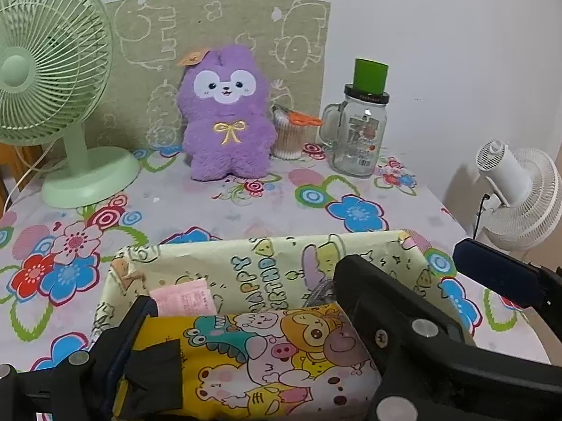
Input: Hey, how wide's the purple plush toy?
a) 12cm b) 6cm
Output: a
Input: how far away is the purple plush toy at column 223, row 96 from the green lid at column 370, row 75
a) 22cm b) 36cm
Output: a
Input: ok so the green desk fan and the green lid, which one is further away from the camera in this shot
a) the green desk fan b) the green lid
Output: b
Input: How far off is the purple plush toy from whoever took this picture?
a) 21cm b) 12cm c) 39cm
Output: c
